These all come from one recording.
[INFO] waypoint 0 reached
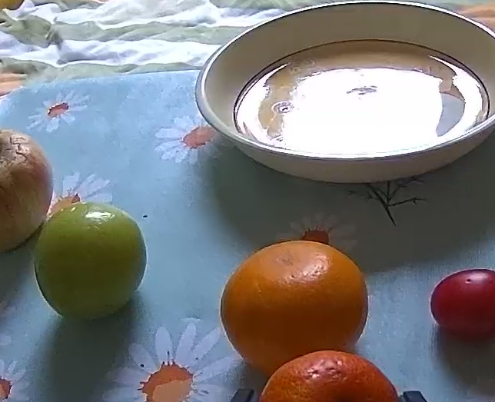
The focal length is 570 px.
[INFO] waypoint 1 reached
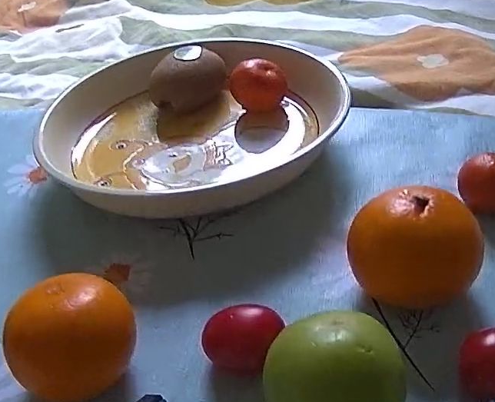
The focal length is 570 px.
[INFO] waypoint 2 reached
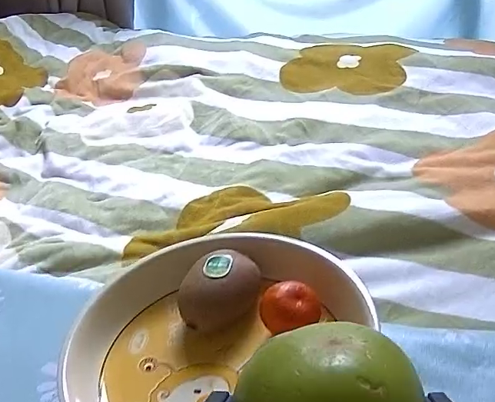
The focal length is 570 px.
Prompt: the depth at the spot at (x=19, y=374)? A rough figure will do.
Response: 38 cm.

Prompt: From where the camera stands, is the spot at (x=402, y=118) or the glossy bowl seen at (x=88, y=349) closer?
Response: The glossy bowl seen at (x=88, y=349).

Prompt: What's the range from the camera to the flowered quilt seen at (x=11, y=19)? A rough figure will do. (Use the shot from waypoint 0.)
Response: 114 cm.

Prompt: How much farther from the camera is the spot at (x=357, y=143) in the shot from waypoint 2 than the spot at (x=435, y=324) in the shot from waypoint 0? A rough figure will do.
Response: 69 cm.

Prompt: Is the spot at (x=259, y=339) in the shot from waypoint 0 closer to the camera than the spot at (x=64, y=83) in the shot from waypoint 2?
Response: Yes.

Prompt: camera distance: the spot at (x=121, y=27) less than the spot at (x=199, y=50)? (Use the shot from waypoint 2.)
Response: No.

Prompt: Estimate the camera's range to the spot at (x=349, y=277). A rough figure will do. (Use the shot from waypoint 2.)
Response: 36 cm.

